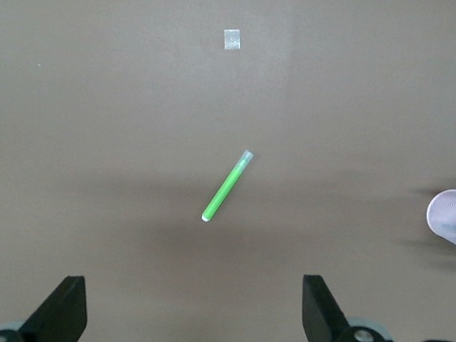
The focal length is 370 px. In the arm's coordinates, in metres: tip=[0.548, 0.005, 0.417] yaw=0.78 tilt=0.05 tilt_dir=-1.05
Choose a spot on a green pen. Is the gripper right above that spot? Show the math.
Green pen: at (220, 196)
Spot straight below the gripper: (215, 147)
Offset right in the picture ≈ 0.006 m
Offset up in the picture ≈ -0.076 m
Picture right, in the arm's axes = (cos(yaw), sin(yaw)) = (cos(0.78), sin(0.78)) = (0.711, 0.703)
Picture up, in the arm's axes = (-sin(yaw), cos(yaw)) = (-0.703, 0.711)
Move = offset right × picture right + offset up × picture up = 0.006 × (0.711, 0.703) + (-0.076) × (-0.703, 0.711) = (0.058, -0.050) m
New position = tip + move = (0.548, 0.005) + (0.058, -0.050) = (0.606, -0.045) m
Length of the move = √(0.058² + (-0.050)²) = 0.077 m
Lined up (within 0.02 m)? 0.077 ≥ 0.02, so no
